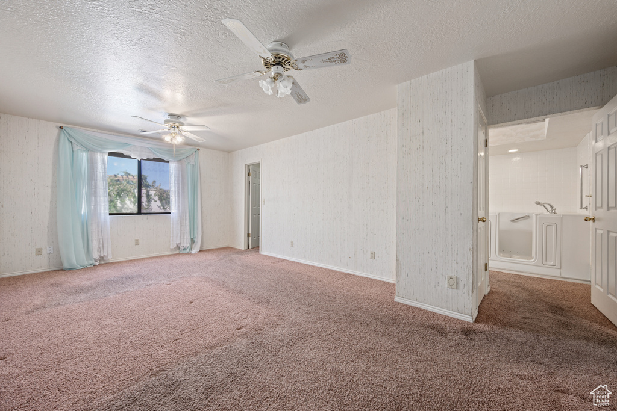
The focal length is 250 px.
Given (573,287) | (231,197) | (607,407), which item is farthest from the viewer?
(231,197)

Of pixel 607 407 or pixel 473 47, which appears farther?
pixel 473 47

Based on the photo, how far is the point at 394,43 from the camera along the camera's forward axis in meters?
2.01

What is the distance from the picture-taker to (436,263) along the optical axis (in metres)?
2.41

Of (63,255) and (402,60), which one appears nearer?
(402,60)

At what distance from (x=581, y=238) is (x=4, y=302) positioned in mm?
7032

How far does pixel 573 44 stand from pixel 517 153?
3435mm

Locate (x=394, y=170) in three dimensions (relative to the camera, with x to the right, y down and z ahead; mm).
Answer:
(1173, -477, 3361)

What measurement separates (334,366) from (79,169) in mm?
5033

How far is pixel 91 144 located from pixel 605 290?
7.01 meters

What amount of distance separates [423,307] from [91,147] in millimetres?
5556

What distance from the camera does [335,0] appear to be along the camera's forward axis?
158cm

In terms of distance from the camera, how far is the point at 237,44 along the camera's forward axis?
201 cm

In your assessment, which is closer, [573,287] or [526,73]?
[526,73]

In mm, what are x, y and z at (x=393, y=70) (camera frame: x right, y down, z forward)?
(833, -1327, 2420)

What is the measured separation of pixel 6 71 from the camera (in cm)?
239

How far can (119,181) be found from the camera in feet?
15.5

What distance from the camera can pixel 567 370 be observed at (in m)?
1.56

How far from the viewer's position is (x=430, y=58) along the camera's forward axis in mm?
2215

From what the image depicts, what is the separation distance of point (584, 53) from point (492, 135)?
1673 mm

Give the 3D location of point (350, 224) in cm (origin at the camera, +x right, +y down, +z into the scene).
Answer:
(66, 29, 385)

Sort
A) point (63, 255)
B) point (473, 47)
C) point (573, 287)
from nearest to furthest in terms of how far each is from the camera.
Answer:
1. point (473, 47)
2. point (573, 287)
3. point (63, 255)

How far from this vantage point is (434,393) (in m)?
1.36
